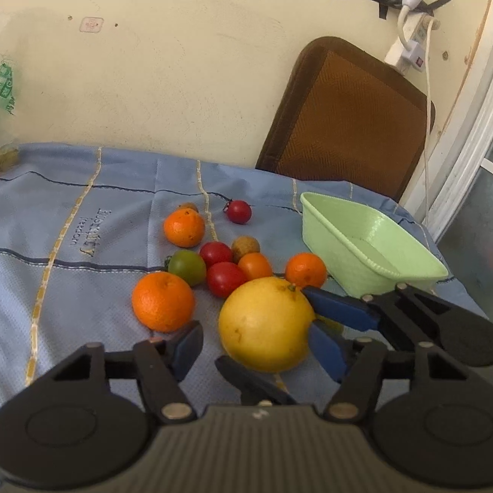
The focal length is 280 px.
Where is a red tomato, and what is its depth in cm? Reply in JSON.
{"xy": [224, 276], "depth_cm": 21.3}
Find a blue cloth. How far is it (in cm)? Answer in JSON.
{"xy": [89, 310], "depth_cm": 16.5}
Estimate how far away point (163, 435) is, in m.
0.050
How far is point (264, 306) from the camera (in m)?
0.151
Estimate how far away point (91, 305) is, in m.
0.169
